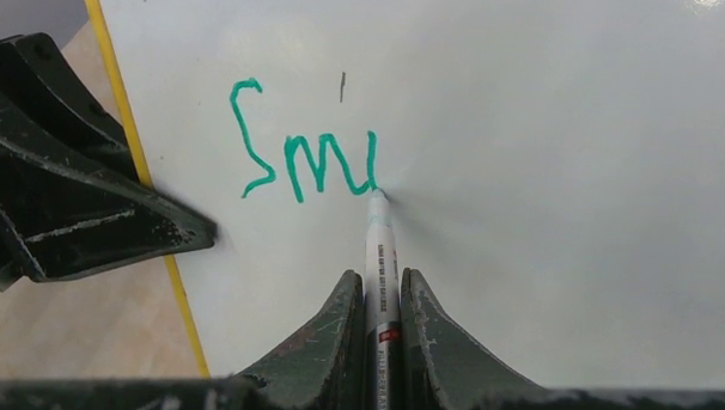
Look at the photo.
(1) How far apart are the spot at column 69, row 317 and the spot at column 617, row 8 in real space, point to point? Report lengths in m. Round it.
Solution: 0.44 m
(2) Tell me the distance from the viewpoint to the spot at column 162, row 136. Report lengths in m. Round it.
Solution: 0.22 m
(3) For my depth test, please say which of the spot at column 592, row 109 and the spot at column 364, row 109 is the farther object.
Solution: the spot at column 364, row 109
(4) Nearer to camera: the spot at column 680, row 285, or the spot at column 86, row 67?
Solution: the spot at column 680, row 285
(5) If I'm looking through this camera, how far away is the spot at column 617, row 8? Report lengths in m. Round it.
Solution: 0.14 m
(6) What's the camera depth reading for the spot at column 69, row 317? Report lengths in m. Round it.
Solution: 0.42 m
